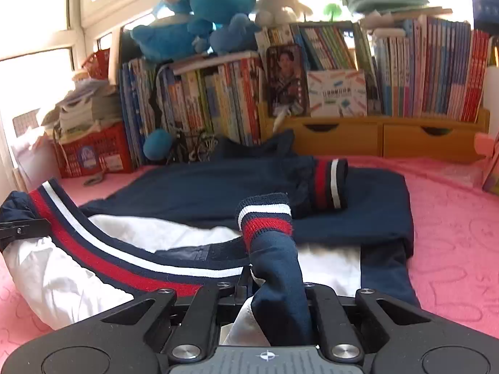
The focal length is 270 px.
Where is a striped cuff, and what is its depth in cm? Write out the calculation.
Position in the image: (328, 188)
Opposite edges: (312, 184), (345, 185)
Apparent span = sqrt((345 - 312)**2 + (185 - 184)**2) = 33 px
Actual span ~ 4.2 cm
Depth = focal length * actual span / apparent span = 270 * 4.2 / 33 = 34.4 cm
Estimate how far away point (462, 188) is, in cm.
35.9
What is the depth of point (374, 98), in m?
0.49
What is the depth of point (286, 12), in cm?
49.0
